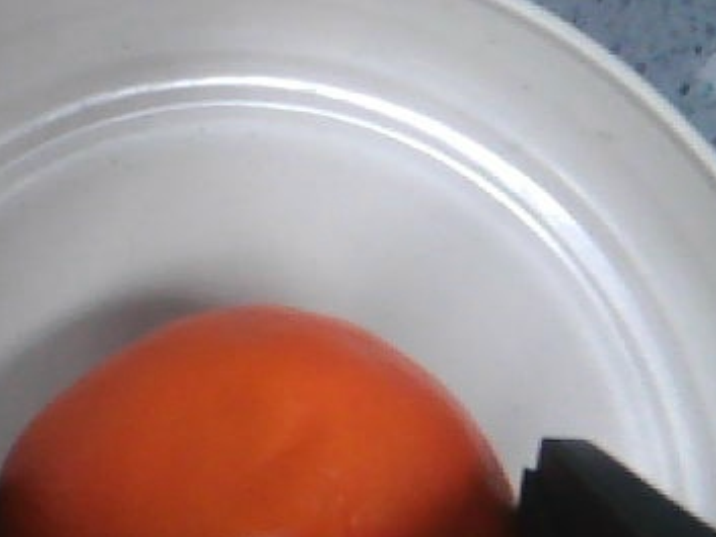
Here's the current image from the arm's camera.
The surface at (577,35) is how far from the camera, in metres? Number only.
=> 0.176
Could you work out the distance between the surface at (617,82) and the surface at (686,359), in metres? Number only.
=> 0.052
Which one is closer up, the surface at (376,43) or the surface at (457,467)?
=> surface at (457,467)
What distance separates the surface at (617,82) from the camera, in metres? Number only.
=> 0.177
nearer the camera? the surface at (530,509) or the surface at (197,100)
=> surface at (530,509)
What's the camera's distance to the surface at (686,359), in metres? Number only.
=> 0.189
